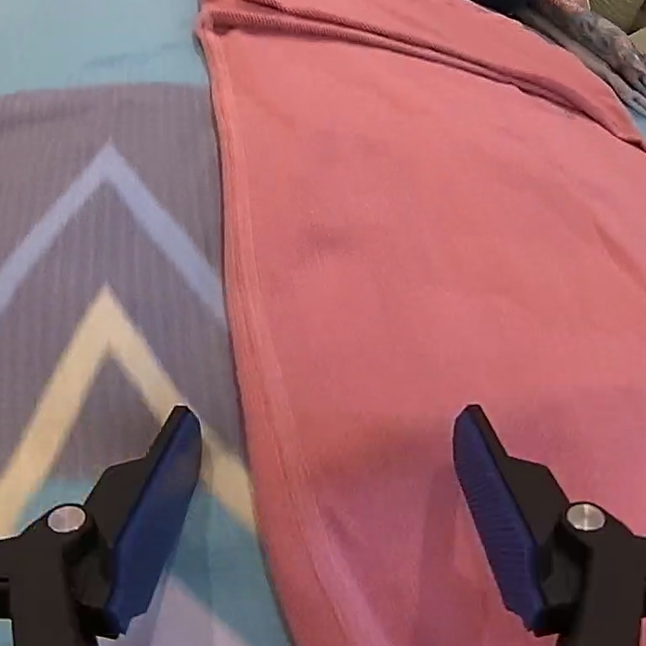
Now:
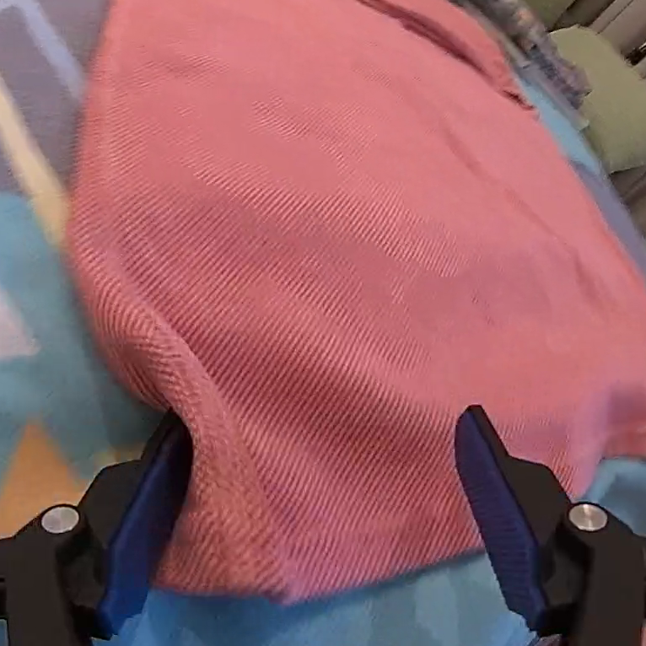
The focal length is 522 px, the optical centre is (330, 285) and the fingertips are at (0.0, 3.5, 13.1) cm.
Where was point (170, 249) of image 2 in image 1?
[374, 515]
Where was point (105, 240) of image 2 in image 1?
[299, 521]
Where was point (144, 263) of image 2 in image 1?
[351, 543]
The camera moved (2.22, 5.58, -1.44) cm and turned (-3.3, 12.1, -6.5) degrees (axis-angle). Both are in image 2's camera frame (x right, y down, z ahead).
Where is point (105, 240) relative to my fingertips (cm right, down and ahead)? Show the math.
Same point in image 1: (299, 521)
Lens distortion: too large to triangulate
Depth ≈ 11.9 cm
Right of the camera ≈ -5.5 cm
Down from the camera ≈ -1.1 cm
Offset = (right, down, depth) - fingertips = (-5.5, -1.1, 11.9) - (0.0, 3.5, 13.1) = (-5.5, -4.6, -1.2) cm
Is that point where the fingertips would close? no
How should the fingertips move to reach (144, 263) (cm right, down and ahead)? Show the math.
Same point in image 1: (351, 543)
Lens distortion: too large to triangulate
Depth ≈ 12.2 cm
Right of the camera ≈ -4.6 cm
Down from the camera ≈ -0.5 cm
Offset = (right, down, depth) - fingertips = (-4.6, -0.5, 12.2) - (0.0, 3.5, 13.1) = (-4.6, -4.0, -0.9) cm
Is that point where the fingertips would close? no
